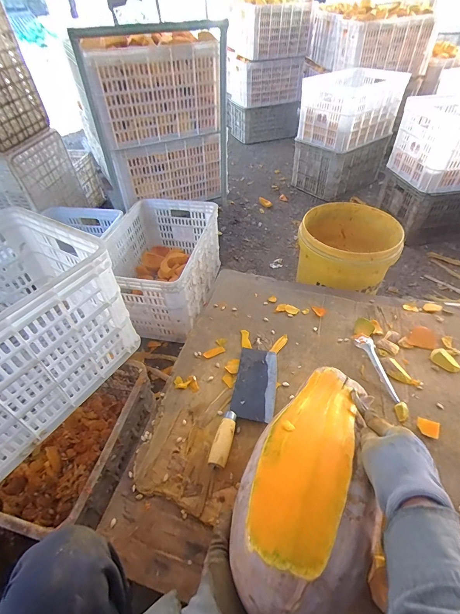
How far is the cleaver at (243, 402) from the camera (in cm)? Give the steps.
Edges: (260, 350), (223, 468)
Real span ≈ 24.3 cm
Apparent span = √((260 − 223)² + (468 − 350)²) = 124 px
Focal length ≈ 300 px
Depth = focal length × real span ÷ apparent span = 300 × 24.3 ÷ 124 = 58.8 cm
